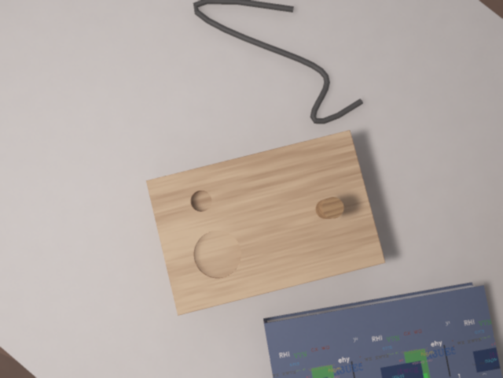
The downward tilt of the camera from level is 86 degrees.
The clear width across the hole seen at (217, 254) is 0.03 meters.
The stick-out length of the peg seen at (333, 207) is 0.03 meters.
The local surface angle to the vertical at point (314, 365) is 90 degrees.
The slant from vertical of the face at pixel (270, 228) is 90 degrees.
